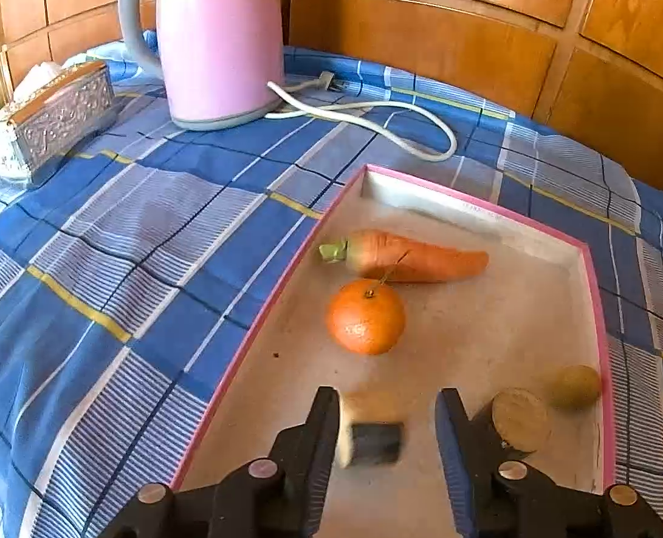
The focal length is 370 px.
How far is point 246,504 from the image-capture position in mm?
63

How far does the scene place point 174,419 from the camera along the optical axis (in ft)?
0.556

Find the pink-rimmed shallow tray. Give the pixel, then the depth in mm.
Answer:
[530, 307], 224 mm

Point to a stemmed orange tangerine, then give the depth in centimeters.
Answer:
(365, 317), 17.6 centimeters

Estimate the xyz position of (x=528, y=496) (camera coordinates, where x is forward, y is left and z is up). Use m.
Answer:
(0.057, -0.038, -0.046)

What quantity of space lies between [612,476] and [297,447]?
156mm

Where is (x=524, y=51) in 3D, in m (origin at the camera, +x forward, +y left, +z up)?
(0.364, -0.227, 0.281)

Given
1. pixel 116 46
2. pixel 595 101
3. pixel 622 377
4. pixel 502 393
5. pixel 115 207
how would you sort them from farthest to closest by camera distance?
1. pixel 116 46
2. pixel 595 101
3. pixel 115 207
4. pixel 622 377
5. pixel 502 393

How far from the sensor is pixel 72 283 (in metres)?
0.226

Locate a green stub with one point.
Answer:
(333, 252)

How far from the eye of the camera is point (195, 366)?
19.1 centimetres

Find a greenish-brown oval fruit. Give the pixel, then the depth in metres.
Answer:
[572, 387], 0.162 metres

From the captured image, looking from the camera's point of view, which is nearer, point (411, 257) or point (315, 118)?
point (411, 257)

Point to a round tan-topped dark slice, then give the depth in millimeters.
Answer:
[519,419], 144 millimeters

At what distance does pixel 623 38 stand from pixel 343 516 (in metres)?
0.542

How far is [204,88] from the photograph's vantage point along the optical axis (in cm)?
34.6

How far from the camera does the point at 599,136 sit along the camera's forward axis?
38.1 cm

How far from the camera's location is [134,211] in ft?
0.919

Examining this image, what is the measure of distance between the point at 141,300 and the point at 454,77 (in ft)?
1.451

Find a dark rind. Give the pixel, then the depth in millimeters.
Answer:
(371, 433), 134 millimeters

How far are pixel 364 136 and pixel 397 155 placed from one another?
4.6 cm

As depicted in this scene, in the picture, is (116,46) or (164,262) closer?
(164,262)

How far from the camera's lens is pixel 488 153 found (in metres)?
0.361
